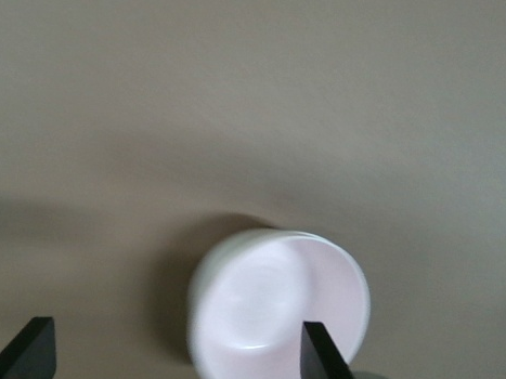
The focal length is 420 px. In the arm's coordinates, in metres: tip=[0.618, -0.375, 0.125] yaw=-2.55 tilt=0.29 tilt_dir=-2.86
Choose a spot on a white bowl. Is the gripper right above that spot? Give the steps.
White bowl: pixel (268, 279)
Where the gripper would land: (139, 251)
Offset right in the picture ≈ 0.086 m
Offset up in the picture ≈ -0.025 m
Picture right, in the arm's axes = (cos(yaw), sin(yaw)) = (cos(-2.55), sin(-2.55)) = (-0.830, -0.558)
Picture up, in the arm's axes = (-sin(yaw), cos(yaw)) = (0.558, -0.830)
Move = offset right * picture right + offset up * picture up = 0.086 * (-0.830, -0.558) + (-0.025) * (0.558, -0.830) = (-0.085, -0.027) m
Goal = tip + move = (0.618, -0.375) + (-0.085, -0.027) = (0.533, -0.402) m
Distance to move = sqrt((-0.085)^2 + (-0.027)^2) = 0.089 m
Lined up (within 0.02 m)? 0.089 >= 0.02, so no
